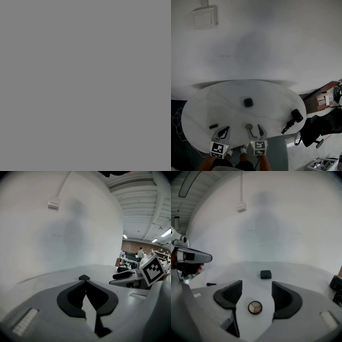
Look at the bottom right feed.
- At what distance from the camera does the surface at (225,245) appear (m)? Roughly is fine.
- The surface at (225,245) sits about 0.58m away.
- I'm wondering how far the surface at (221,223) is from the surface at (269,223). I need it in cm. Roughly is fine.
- It comes to 59cm.
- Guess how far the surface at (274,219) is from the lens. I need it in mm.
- The depth is 361mm.
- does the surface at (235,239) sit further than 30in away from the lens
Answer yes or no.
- No.
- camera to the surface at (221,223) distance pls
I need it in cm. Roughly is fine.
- I'd estimate 50cm.
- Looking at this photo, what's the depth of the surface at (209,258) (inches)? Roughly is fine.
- It's 5in away.
